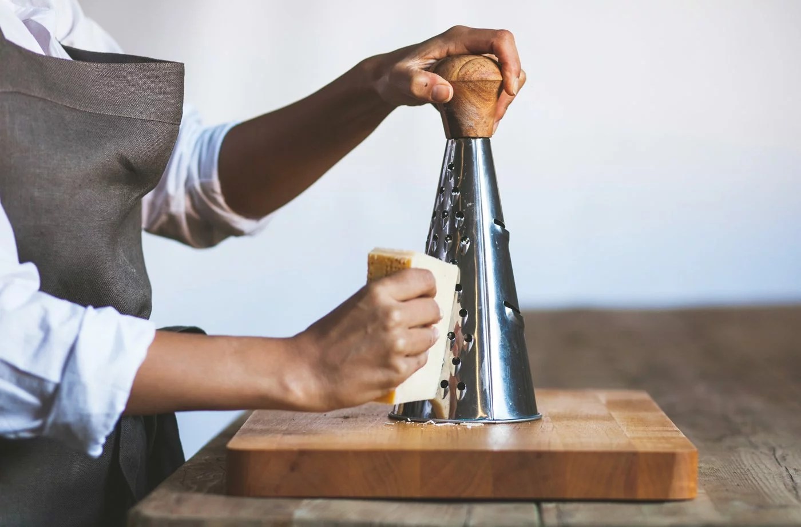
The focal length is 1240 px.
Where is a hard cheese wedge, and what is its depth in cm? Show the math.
Position in the image: (445, 302)
Opposite edges: (413, 252), (426, 399)
Span in the image = sqrt((426 - 413)**2 + (399 - 252)**2) = 148 px
True span ~ 11.3 cm
Distance from the camera = focal length * true span / span in the image = 1240 * 11.3 / 148 = 94.7 cm
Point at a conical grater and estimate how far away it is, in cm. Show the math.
Position in the image: (480, 264)
Opposite edges: (467, 55), (483, 420)
Span in the image = sqrt((483 - 467)**2 + (420 - 55)**2) = 365 px
True span ~ 30.6 cm
Distance from the camera = focal length * true span / span in the image = 1240 * 30.6 / 365 = 104.0 cm
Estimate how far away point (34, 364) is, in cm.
81.2
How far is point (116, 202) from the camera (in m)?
1.020
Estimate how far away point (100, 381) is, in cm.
81.8
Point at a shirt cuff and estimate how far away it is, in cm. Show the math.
Position in the image: (98, 379)
Opposite edges: (70, 446), (123, 314)
Span in the image = sqrt((123 - 70)**2 + (446 - 314)**2) = 142 px
True span ~ 9.4 cm
Distance from the camera = focal length * true span / span in the image = 1240 * 9.4 / 142 = 82.1 cm
